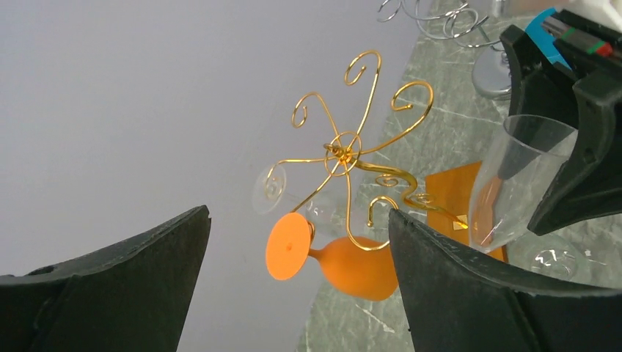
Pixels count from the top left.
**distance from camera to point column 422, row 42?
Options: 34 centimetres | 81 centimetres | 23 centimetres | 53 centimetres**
81 centimetres

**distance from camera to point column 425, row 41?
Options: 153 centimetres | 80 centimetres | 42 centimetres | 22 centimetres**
80 centimetres

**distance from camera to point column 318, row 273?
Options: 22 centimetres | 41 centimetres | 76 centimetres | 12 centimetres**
76 centimetres

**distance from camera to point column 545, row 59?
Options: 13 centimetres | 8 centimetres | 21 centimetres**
21 centimetres

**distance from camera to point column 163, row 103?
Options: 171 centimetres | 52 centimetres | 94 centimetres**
52 centimetres

